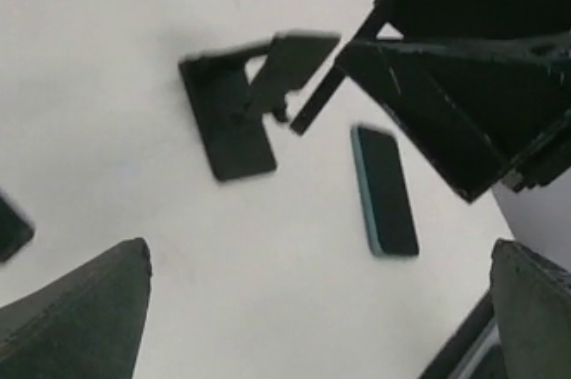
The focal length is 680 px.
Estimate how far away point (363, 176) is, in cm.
70.0
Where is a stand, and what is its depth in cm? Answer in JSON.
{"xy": [232, 104], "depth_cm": 59.2}
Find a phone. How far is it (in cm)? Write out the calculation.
Location: (385, 204)
Edge pixels: (370, 128), (396, 255)
Span in the image = sqrt((396 - 370)**2 + (255 - 128)**2) = 130 px
Physical span ~ 13.8 cm
Depth = focal length * physical span / span in the image = 680 * 13.8 / 130 = 72.2 cm
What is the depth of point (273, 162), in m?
0.608
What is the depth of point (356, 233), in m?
0.671
